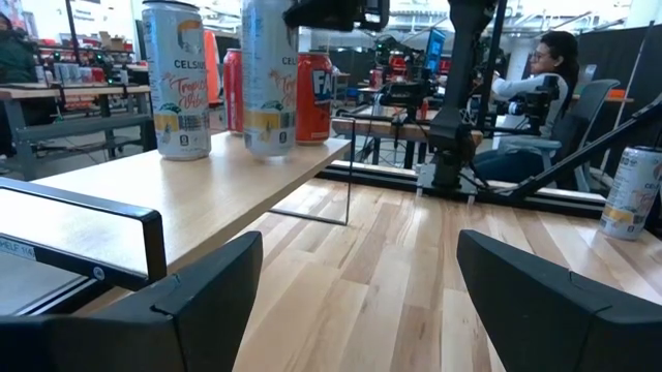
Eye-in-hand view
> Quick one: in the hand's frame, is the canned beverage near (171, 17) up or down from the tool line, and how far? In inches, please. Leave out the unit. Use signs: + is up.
3.9
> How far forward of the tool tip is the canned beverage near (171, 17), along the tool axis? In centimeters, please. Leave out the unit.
24.2
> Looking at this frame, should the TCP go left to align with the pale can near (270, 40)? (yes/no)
yes
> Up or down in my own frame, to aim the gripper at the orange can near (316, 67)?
up
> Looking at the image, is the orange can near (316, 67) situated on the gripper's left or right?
left
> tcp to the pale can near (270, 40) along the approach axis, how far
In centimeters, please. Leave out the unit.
25.8
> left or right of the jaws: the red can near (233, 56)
left
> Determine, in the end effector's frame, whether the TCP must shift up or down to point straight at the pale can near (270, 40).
up
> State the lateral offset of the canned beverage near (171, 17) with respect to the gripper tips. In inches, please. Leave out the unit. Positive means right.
-6.3
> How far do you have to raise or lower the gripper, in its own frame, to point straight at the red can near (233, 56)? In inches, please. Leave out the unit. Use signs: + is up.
2.8
